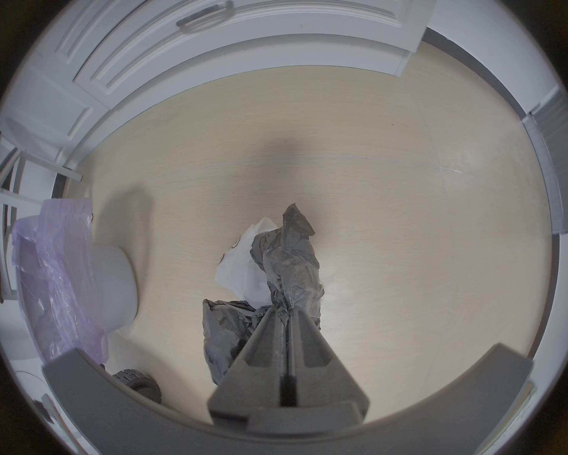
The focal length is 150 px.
3D dist the point at [340, 105] to the point at [317, 192] (cm): 18.2
the point at [343, 288] camera depth (cm): 19.0
real distance the point at [347, 228] to the point at [343, 288] (cm): 8.0
measured distance the point at [155, 249] to the point at [194, 324] (cm): 14.6
depth offset the point at [155, 249] relative to the point at [324, 324] (cm): 3.8
the point at [347, 228] distance from lens (cm): 19.8
camera depth of the point at [194, 324] (cm): 20.1
